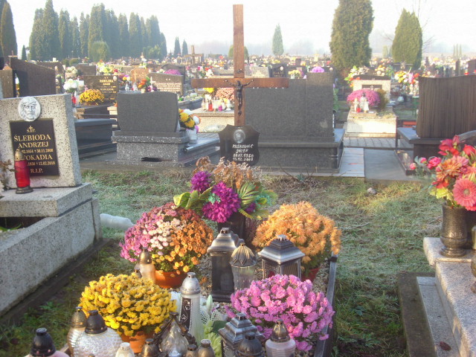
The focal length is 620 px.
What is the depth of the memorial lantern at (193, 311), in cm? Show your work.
Endpoints: (192, 272), (197, 343)
Real size ≈ 33.7 cm
Apparent size = √((197 - 192)² + (343 - 272)²) = 71 px
Distance = focal length × real size / apparent size = 620 × 33.7 / 71 = 294.3 cm
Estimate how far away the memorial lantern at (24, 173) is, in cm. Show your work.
Endpoints: (19, 148), (23, 193)
Real size ≈ 33.6 cm
Apparent size = √((23 - 19)² + (193 - 148)²) = 45 px
Distance = focal length × real size / apparent size = 620 × 33.6 / 45 = 462.9 cm
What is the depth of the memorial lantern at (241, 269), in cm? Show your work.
Endpoints: (240, 243), (248, 287)
Real size ≈ 23.3 cm
Apparent size = √((248 - 240)² + (287 - 243)²) = 45 px
Distance = focal length × real size / apparent size = 620 × 23.3 / 45 = 321.0 cm
